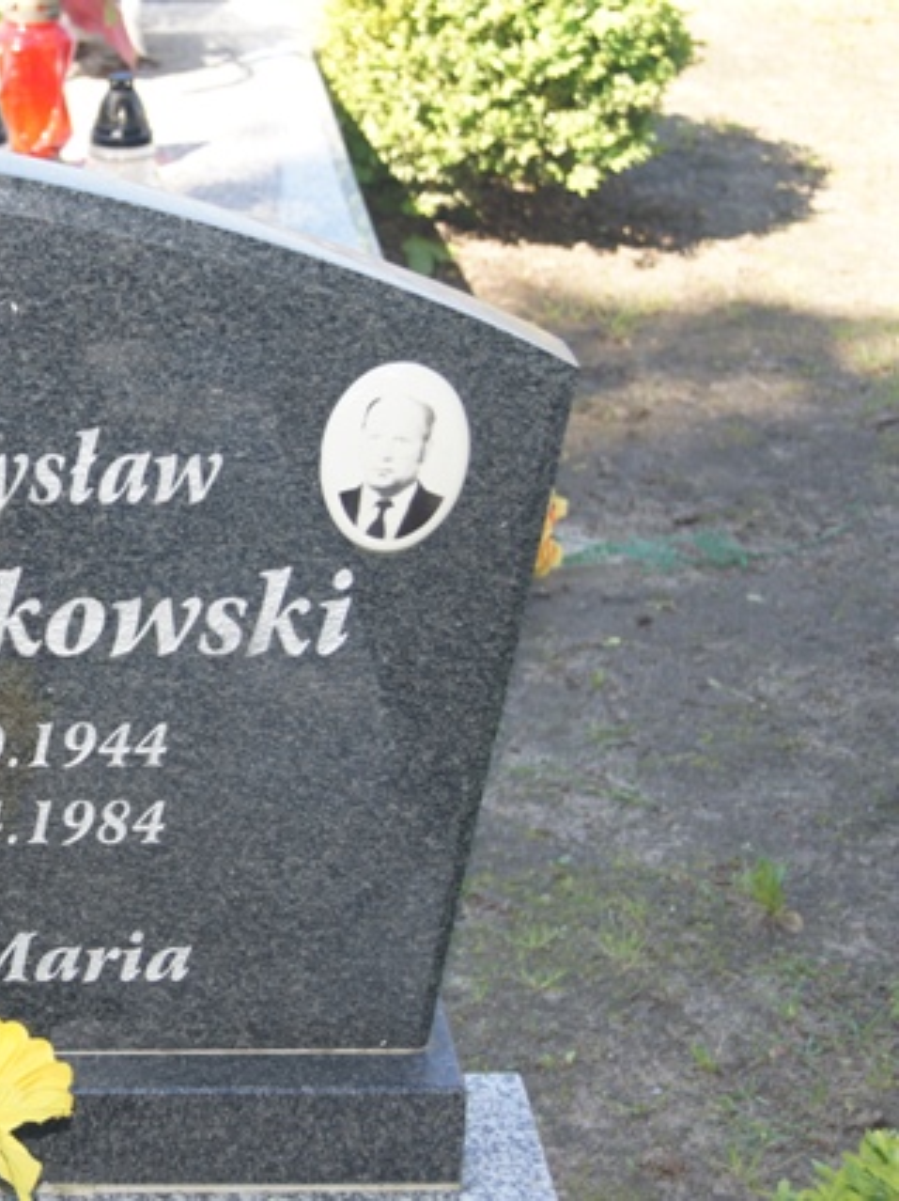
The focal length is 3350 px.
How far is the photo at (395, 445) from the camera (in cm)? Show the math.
Opposite edges: (395, 362), (395, 551)
Physical size ≈ 11.7 cm
Size in pixels = 551 - 362 = 189 px
Depth = focal length · physical size / size in pixels = 3350 · 11.7 / 189 = 207.4 cm
